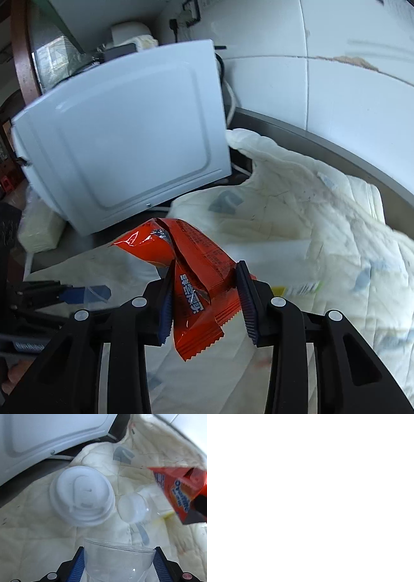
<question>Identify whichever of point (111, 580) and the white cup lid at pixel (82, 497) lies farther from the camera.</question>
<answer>white cup lid at pixel (82, 497)</answer>
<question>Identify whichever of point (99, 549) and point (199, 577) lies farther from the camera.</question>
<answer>point (199, 577)</answer>
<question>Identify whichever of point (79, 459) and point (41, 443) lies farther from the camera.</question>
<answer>point (79, 459)</answer>
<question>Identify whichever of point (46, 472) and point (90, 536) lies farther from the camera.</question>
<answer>point (46, 472)</answer>
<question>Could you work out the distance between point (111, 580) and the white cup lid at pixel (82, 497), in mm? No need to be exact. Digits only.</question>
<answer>105</answer>
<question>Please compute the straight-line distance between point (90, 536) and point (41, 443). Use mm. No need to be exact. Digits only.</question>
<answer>143</answer>
